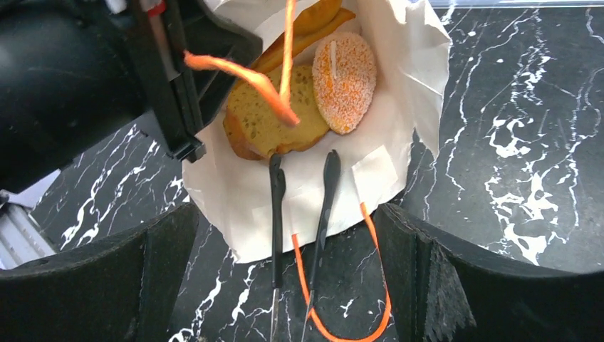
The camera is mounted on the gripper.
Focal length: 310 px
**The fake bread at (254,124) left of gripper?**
Yep.

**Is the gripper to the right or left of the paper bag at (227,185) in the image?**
right

